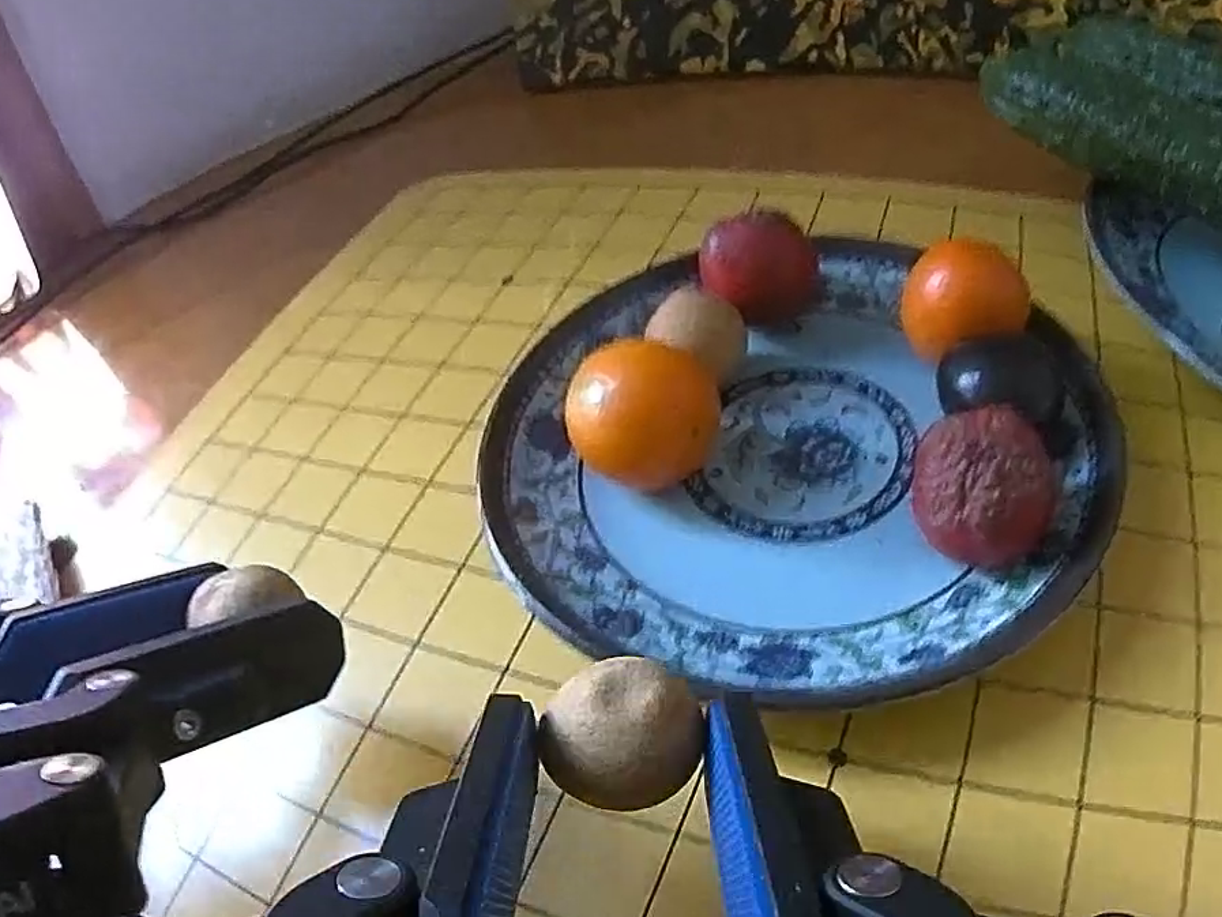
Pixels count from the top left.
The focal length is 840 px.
Q1. To push the orange at (x=640, y=414) closer to the wrinkled red fruit at (x=981, y=476), which way in the camera image should the gripper shove it, right or left?
A1. right

Q2. Which way should I push the orange at (x=640, y=414) to get it closer to the wrinkled red fruit at (x=981, y=476): right or left, from the camera's view?
A2. right

